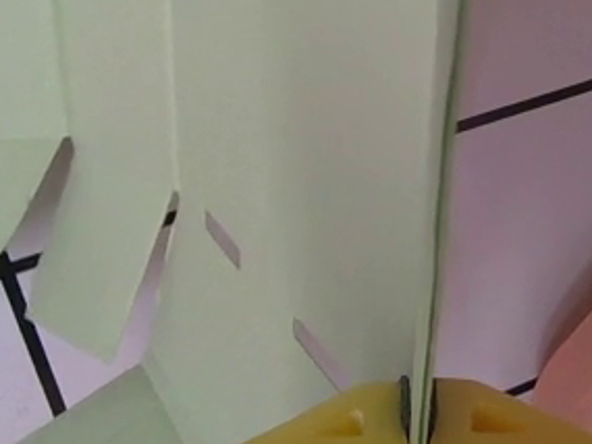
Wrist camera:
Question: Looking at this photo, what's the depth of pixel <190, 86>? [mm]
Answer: Around 178mm.

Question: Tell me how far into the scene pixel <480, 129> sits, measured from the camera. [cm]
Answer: Roughly 25.7cm from the viewpoint.

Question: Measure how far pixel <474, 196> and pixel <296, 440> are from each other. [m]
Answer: I'd say 0.196m.

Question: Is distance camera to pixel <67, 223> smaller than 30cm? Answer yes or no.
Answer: Yes.

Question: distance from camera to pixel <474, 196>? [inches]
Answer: The depth is 10.4in.

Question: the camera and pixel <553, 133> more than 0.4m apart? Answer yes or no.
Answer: No.

